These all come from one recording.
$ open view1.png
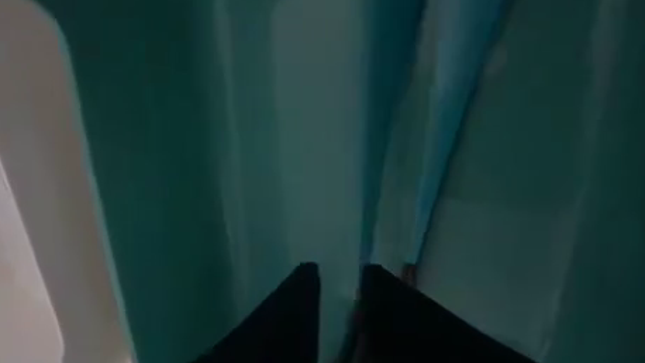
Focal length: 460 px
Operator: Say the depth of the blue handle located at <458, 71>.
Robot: 11.9 centimetres
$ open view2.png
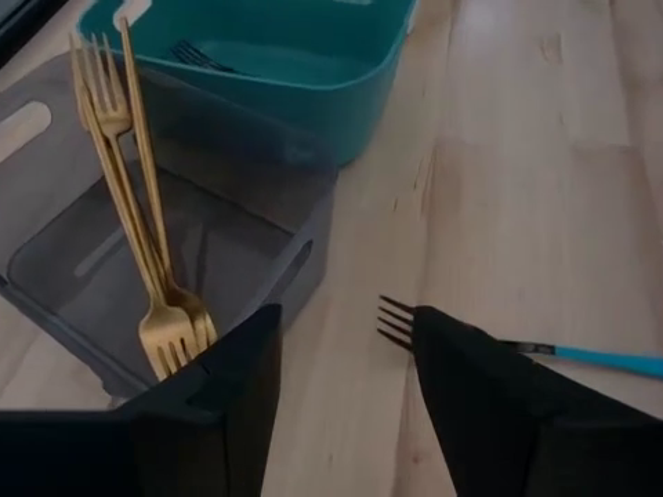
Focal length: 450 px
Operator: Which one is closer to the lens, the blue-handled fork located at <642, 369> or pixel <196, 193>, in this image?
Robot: The blue-handled fork located at <642, 369>
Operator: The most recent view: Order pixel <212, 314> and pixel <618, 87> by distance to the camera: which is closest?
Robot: Pixel <212, 314>
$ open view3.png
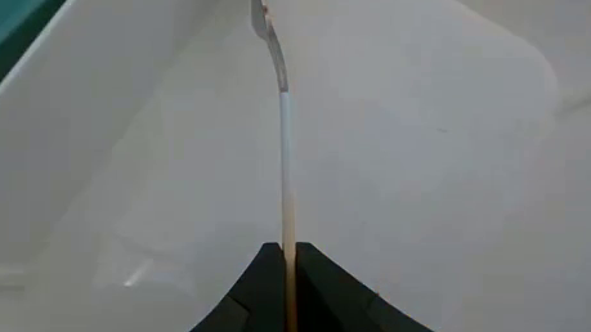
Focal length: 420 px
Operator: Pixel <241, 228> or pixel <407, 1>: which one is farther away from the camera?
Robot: Pixel <407, 1>
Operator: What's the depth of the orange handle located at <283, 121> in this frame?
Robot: 14.2 centimetres
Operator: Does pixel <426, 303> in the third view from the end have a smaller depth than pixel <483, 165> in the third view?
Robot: Yep
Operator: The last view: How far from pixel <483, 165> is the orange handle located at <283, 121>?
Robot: 6.8 centimetres
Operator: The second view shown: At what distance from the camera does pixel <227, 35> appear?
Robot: 37.3 centimetres
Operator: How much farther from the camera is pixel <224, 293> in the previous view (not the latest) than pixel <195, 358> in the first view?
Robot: 7.6 centimetres
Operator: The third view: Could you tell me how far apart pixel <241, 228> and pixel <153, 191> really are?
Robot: 3.1 centimetres
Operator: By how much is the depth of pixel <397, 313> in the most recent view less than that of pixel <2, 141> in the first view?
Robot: 6.2 centimetres
